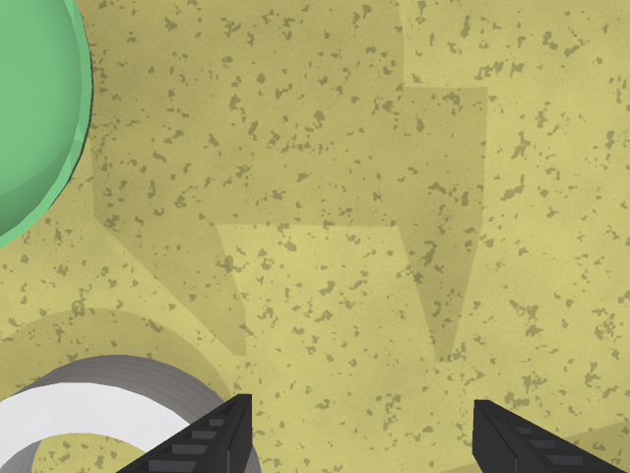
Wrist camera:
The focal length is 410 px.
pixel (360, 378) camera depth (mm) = 153
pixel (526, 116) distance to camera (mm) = 142
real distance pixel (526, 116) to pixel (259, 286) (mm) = 111
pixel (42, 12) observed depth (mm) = 138
